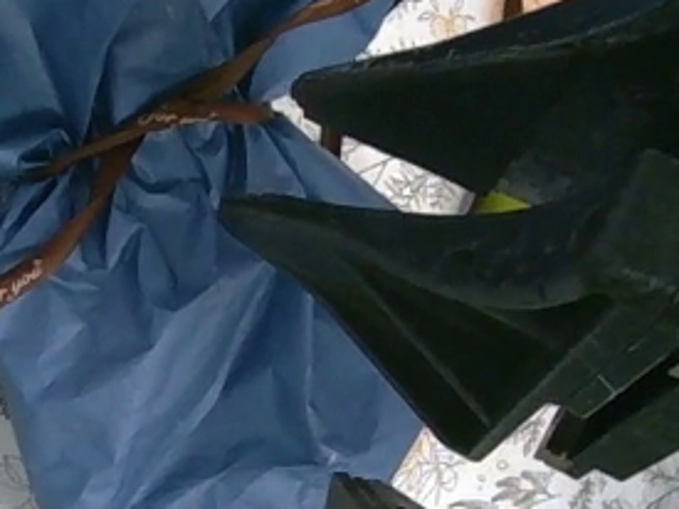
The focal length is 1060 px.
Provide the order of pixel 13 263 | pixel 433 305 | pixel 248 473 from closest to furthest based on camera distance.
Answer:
pixel 433 305 < pixel 13 263 < pixel 248 473

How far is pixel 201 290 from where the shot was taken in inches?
10.98

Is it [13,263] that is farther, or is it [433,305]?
[13,263]

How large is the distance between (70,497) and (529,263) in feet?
0.522

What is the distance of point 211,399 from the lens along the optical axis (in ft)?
0.973

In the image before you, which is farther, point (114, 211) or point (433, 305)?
point (114, 211)

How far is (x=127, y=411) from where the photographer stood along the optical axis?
276 millimetres

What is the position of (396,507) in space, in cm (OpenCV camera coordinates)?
(0.6, 3.0, 12.6)

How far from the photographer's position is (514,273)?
177 mm

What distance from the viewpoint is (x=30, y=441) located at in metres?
0.274

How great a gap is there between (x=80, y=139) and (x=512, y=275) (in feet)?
0.445

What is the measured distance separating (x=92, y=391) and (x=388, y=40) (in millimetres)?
198

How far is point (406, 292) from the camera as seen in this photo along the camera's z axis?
226 millimetres

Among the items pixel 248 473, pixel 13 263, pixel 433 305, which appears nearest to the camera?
pixel 433 305

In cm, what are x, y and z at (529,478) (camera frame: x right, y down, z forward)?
(7.8, 9.5, 46.2)

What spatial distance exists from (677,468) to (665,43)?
38.0 centimetres

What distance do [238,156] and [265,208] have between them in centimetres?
6.2

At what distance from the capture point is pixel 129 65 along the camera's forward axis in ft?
0.856

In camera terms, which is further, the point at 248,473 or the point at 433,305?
the point at 248,473

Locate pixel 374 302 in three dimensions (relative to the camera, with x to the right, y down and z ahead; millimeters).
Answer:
(6, 11, 234)

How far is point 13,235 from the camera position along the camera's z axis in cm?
26.5

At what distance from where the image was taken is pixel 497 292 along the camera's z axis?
179mm

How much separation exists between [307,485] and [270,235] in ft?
0.322
